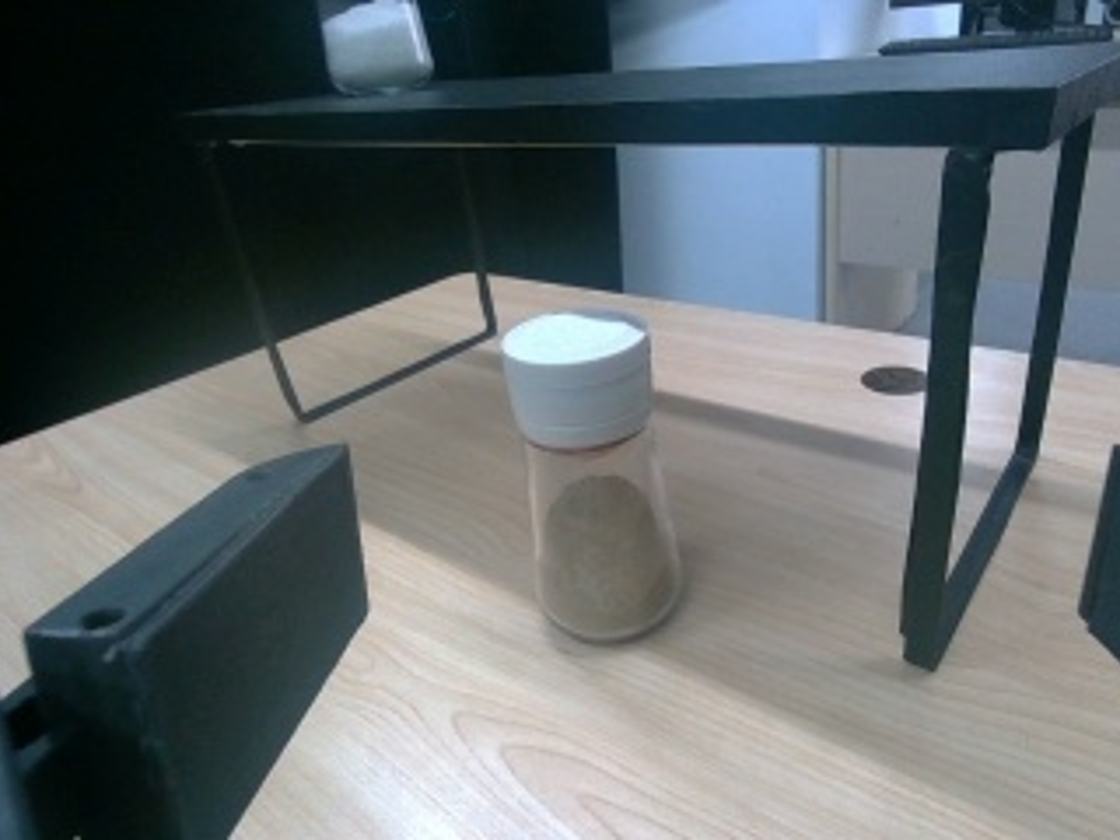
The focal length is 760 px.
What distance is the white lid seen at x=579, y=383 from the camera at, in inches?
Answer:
12.6
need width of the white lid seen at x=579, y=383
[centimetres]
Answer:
6.1
